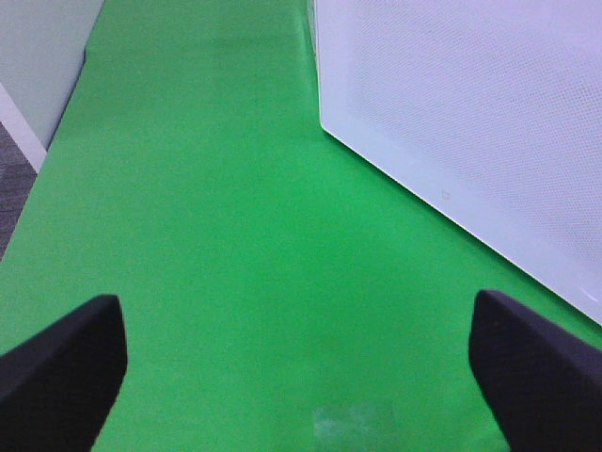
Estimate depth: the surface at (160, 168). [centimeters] 53.5 centimeters.
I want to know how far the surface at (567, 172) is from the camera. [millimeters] 309 millimeters.
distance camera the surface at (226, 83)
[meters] 0.637 meters.
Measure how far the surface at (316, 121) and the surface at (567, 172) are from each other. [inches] 12.2 inches.
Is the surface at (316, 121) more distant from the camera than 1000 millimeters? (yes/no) No.
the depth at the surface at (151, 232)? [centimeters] 47.4 centimeters.
